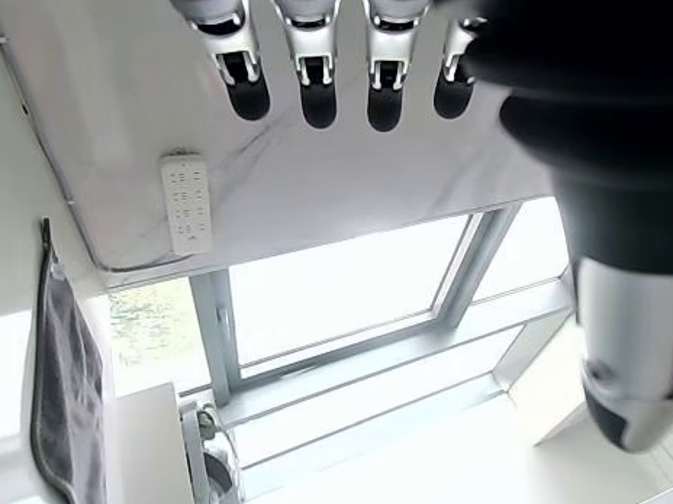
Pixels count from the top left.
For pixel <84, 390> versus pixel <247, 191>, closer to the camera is pixel <84, 390>.
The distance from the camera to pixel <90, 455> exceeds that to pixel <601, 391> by 50.2 cm.
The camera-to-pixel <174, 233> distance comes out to 88.9 cm.
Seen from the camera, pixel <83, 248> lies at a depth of 83.7 cm.
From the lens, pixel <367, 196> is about 101.9 cm away.
